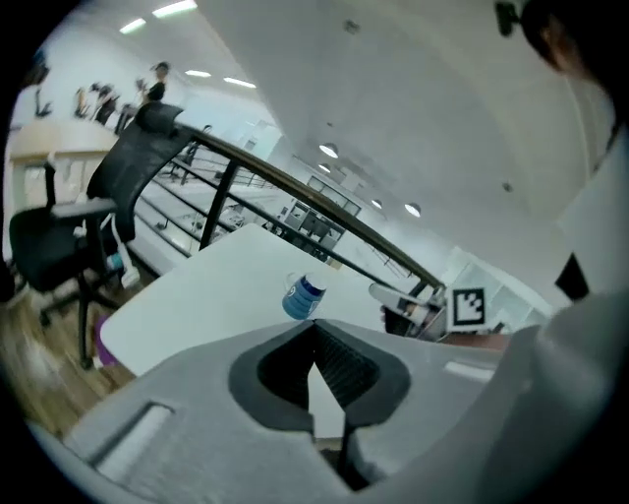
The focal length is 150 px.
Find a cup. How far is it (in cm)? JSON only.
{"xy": [303, 294], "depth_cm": 30.1}
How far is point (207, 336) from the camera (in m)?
0.18
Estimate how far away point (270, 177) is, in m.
0.66
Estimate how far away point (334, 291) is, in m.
0.54
